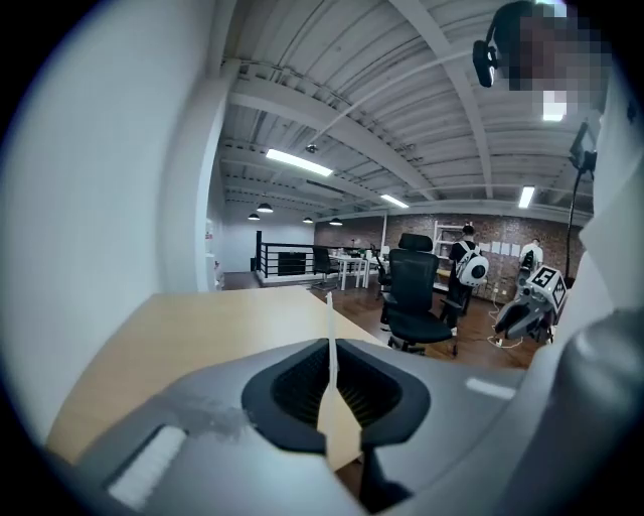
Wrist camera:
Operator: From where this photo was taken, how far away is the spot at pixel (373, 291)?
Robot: 3358 millimeters.
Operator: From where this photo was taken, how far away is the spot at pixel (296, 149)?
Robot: 2524 millimeters.
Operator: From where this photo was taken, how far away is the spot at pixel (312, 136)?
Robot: 2123 millimeters.
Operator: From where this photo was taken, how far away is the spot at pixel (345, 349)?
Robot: 90 millimeters.
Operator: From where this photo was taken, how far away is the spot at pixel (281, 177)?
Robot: 3835 millimeters.
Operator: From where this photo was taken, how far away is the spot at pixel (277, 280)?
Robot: 3507 millimeters.
